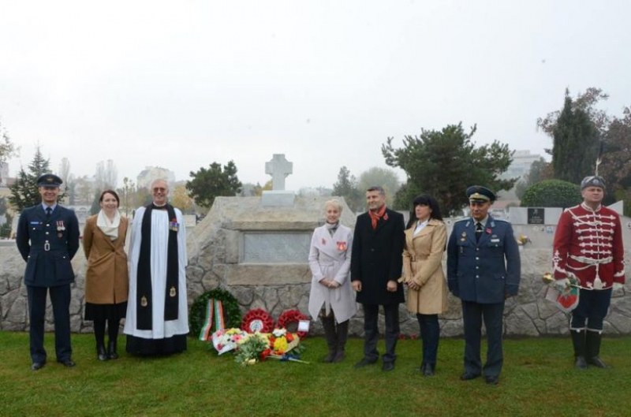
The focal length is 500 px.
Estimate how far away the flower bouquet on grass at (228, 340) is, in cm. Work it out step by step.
Edge pixels: (212, 346), (248, 333)
Physical size: about 37.8 cm
Size in the image = sqrt((248 - 212)^2 + (346 - 333)^2) = 38 px
Distance = focal length * physical size / size in the image = 500 * 37.8 / 38 = 497.4 cm
